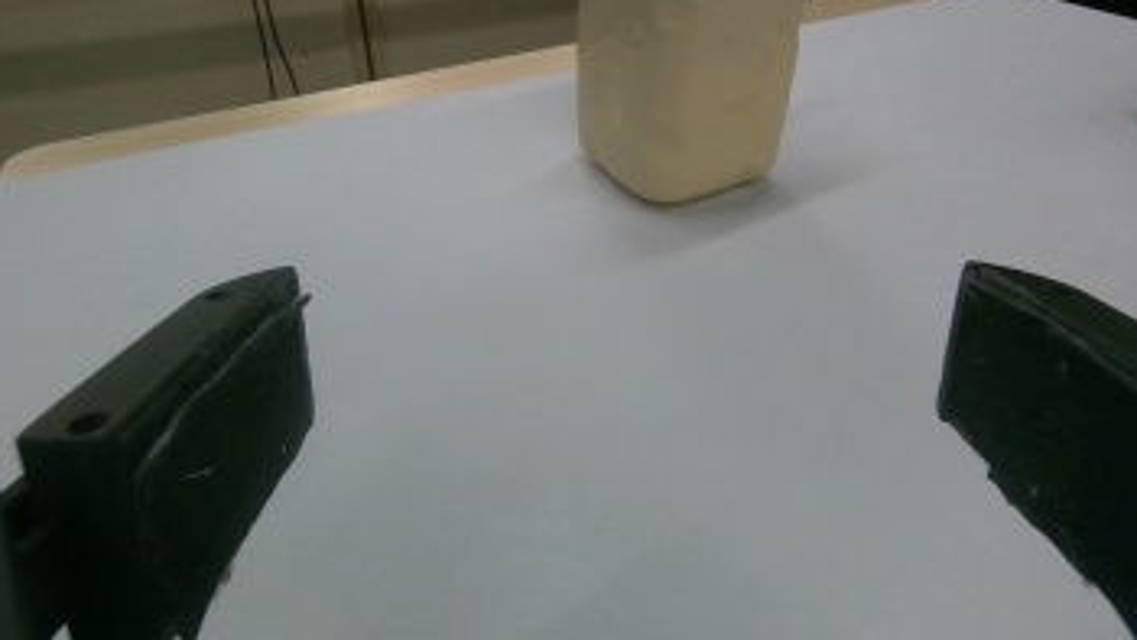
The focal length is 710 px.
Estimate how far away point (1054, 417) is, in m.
0.065
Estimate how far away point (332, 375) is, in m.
0.241
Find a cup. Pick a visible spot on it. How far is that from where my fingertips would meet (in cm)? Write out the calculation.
Where the fingertips would meet: pixel (621, 291), depth ≈ 11.2 cm
Cup: pixel (687, 27), depth ≈ 27.3 cm
Ahead = object depth - fingertip depth = 27.3 - 11.2 = 16.1 cm
Right of the fingertips ≈ 4.1 cm
Down from the fingertips ≈ -9.3 cm
Straight-line distance = sqrt(ahead^2 + right^2 + down^2) = sqrt(16.1^2 + 4.1^2 + (-9.3)^2) = 19.0 cm
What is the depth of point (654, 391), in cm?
23.3
